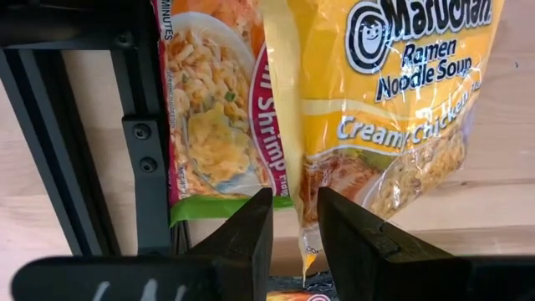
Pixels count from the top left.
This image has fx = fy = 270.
the yellow packet at (378, 61) L/R = Right
EE vertical move in image to aim at the yellow packet at (378, 61) = Up
